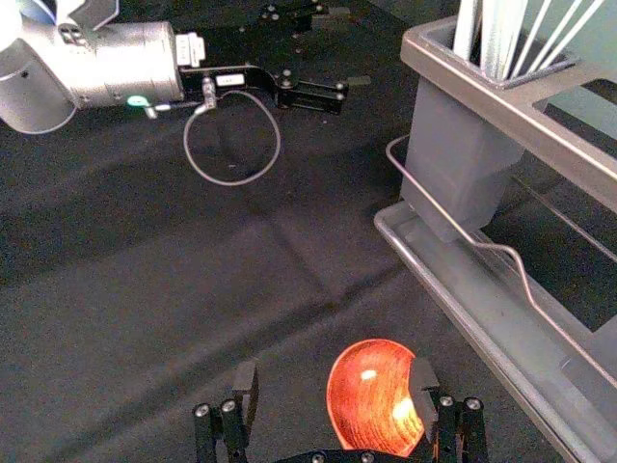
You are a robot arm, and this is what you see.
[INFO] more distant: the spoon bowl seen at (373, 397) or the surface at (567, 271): surface at (567, 271)
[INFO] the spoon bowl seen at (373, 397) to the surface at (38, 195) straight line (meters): 0.36
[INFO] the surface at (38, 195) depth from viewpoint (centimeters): 37
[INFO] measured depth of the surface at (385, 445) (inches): 8
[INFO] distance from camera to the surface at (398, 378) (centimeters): 23
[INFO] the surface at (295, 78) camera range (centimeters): 27
